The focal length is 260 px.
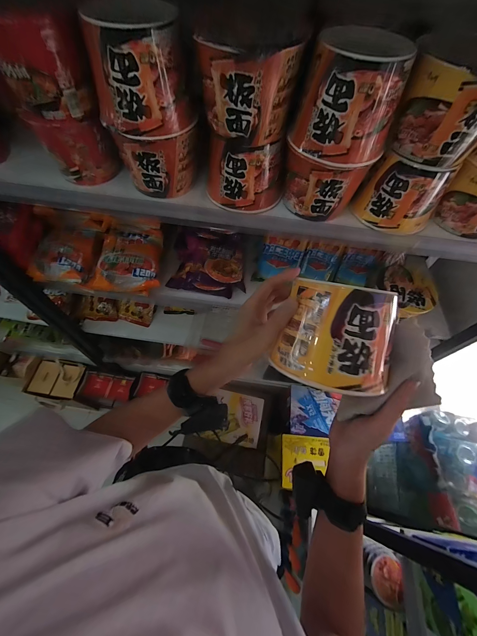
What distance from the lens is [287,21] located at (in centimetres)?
33.1

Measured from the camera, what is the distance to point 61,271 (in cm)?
68.5

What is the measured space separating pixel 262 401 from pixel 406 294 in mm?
736

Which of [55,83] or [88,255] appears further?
[88,255]

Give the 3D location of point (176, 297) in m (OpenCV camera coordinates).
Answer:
(-0.172, -0.056, 0.719)

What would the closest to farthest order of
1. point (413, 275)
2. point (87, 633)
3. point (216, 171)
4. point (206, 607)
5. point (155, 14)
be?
1. point (87, 633)
2. point (206, 607)
3. point (155, 14)
4. point (216, 171)
5. point (413, 275)

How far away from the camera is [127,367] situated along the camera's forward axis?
1.29 m

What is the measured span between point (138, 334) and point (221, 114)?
0.85 meters

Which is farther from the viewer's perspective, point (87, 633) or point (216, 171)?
point (216, 171)

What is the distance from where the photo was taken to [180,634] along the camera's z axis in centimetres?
18.0

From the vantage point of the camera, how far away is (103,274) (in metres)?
0.67

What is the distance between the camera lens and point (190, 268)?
685mm

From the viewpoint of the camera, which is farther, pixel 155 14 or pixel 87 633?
pixel 155 14

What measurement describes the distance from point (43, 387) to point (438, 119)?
1.75 m

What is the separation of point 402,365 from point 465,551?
16.97 inches

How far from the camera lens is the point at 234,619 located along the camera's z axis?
0.22 meters

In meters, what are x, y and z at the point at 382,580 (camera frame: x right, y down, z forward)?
(0.323, 0.587, 0.584)

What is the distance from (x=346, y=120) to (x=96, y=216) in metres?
0.61

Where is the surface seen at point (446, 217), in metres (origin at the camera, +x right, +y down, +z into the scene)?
(0.367, -0.177, 0.459)

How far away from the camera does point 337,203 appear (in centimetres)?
43.5

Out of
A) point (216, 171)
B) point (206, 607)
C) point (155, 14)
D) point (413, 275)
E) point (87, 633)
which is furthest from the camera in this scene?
point (413, 275)

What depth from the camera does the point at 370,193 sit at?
450mm

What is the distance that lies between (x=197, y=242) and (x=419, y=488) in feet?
4.35
